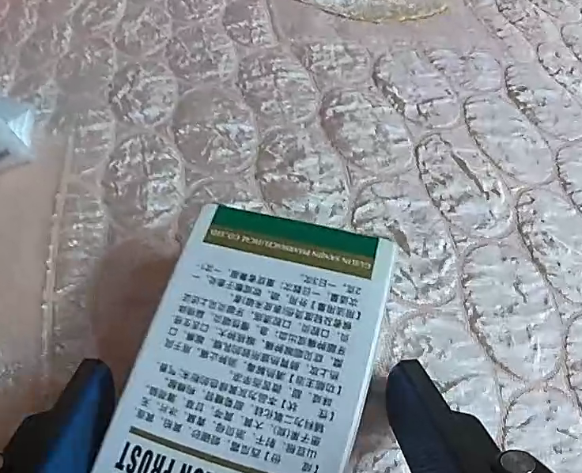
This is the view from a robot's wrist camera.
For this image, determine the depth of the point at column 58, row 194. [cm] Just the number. 16.1
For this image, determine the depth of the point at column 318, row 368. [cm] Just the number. 9.9
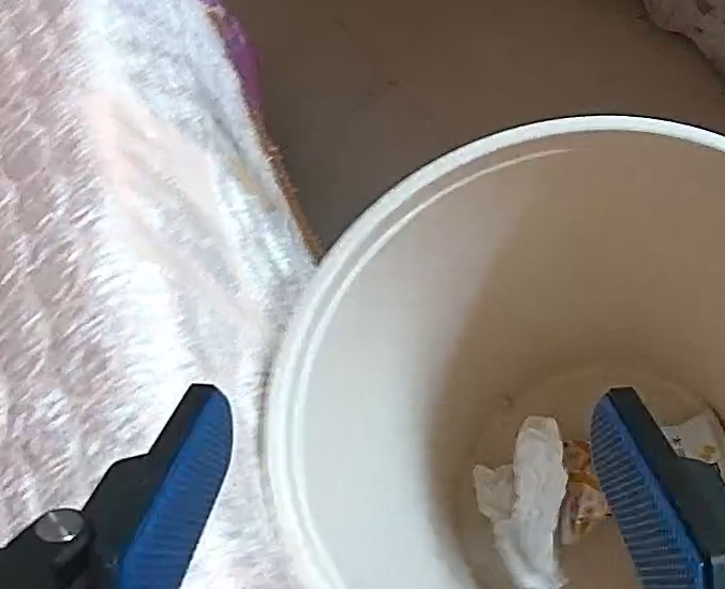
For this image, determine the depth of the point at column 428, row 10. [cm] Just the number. 93.4
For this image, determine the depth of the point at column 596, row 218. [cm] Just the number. 32.6
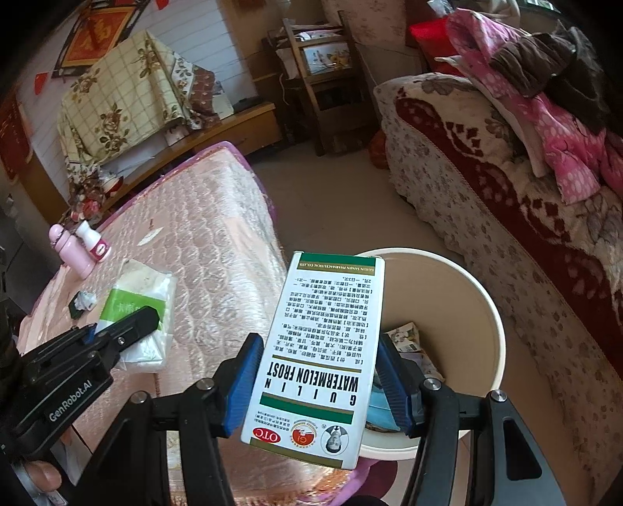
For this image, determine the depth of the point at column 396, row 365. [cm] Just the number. 8.8
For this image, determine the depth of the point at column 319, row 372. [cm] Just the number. 9.4
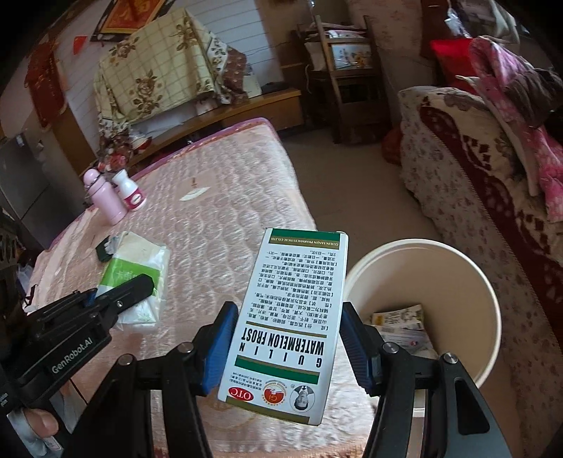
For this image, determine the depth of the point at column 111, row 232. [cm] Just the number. 43.0
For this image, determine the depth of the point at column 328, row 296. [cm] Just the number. 10.2
